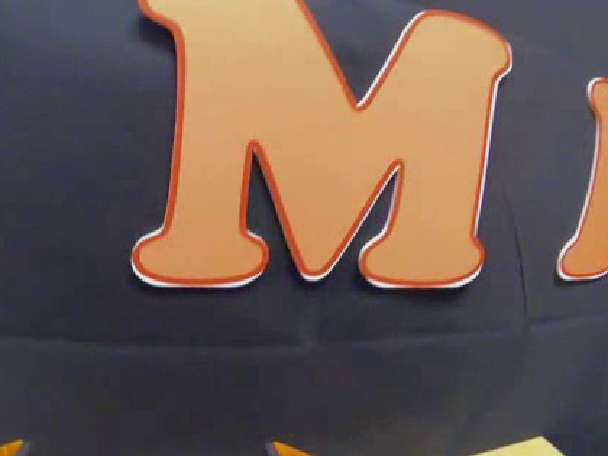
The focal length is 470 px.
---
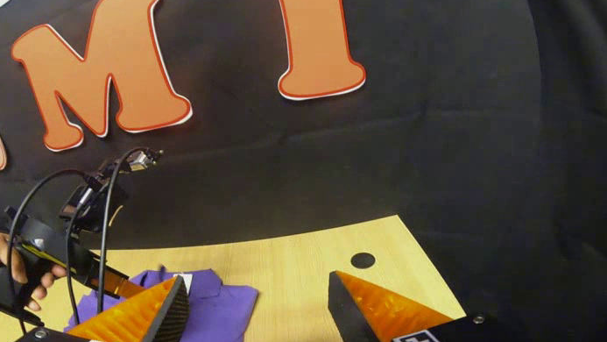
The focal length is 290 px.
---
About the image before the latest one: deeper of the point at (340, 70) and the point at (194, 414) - The point at (194, 414)
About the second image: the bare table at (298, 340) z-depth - 39.3 cm
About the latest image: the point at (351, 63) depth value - 45.8 cm
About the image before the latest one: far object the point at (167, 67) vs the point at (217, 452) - The point at (217, 452)
